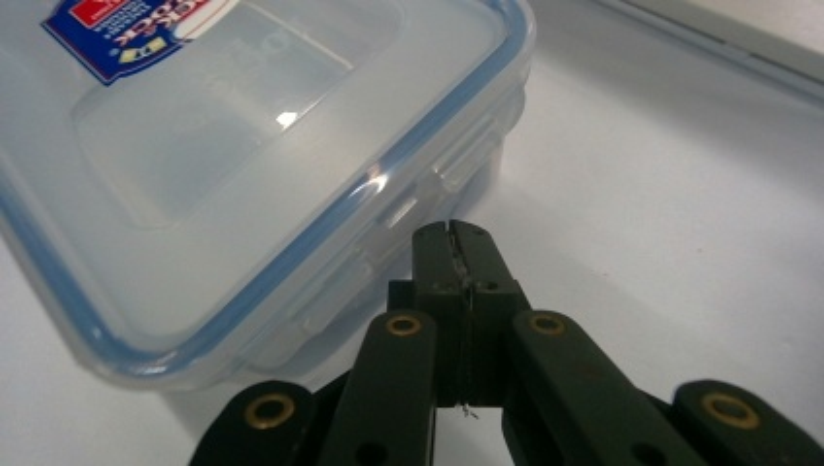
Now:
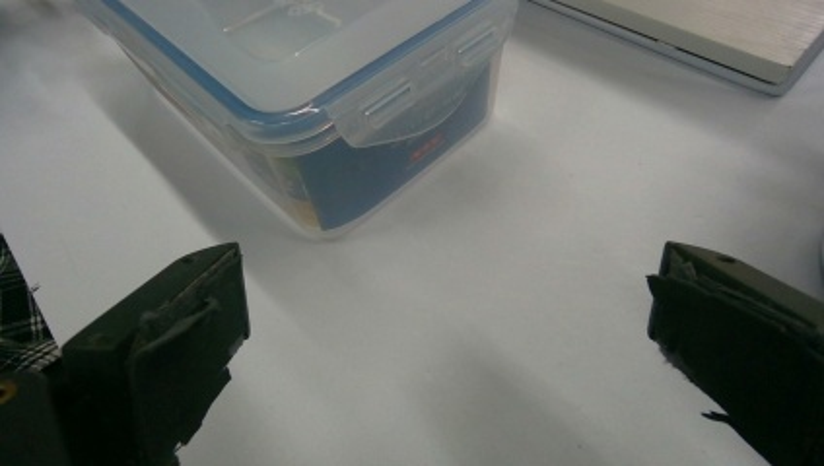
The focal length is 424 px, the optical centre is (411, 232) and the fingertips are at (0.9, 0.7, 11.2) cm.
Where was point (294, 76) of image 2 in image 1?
[180, 264]
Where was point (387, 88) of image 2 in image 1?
[330, 270]
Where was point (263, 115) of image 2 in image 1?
[130, 354]
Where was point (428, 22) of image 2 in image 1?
[388, 142]
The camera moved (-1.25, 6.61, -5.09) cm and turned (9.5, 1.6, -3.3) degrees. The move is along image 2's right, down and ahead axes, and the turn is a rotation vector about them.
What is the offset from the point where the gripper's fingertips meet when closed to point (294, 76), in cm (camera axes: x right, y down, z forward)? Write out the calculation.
Same point in image 1: (180, 264)
Lens distortion: small
Without the rotation = (180, 264) rotated by (-9.5, -1.6, 3.3) degrees = (155, 323)
Parallax in y = 323 - 76 = 247 px
Pixels from centre = 323 - 232 = 91 px
Depth = (focal length × move down - pixels from centre × move ahead) / parallax = (424 × 6.61 - 91 × (-5.09)) / 247 = (2802.64 - (-463.19)) / 247 = 3265.83 / 247 = 13.2 cm
Right of the camera = (x - centre x) × depth / focal length = (294 - 411) × 13.2 / 424 = -3.6 cm
Down from the camera = (y - centre y) × depth / focal length = (76 - 232) × 13.2 / 424 = -4.9 cm
From the fingertips = (right, down, depth) - fingertips = (-3.6, -4.9, 13.2) - (0.9, 0.7, 11.2) = (-4.5, -5.6, 2.0) cm
Between the fingers? no
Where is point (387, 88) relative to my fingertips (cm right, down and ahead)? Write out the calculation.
Same point in image 1: (330, 270)
Lens distortion: small
Without the rotation = (330, 270) rotated by (-9.5, -1.6, 3.3) degrees = (311, 338)
Parallax in y = 338 - 88 = 250 px
Pixels from centre = 338 - 232 = 106 px
Depth = (focal length × move down - pixels from centre × move ahead) / parallax = (424 × 6.61 - 106 × (-5.09)) / 250 = (2802.64 - (-539.54)) / 250 = 3342.18 / 250 = 13.4 cm
Right of the camera = (x - centre x) × depth / focal length = (387 - 411) × 13.4 / 424 = -0.8 cm
Down from the camera = (y - centre y) × depth / focal length = (88 - 232) × 13.4 / 424 = -4.6 cm
From the fingertips = (right, down, depth) - fingertips = (-0.8, -4.6, 13.4) - (0.9, 0.7, 11.2) = (-1.7, -5.3, 2.2) cm
Between the fingers? no
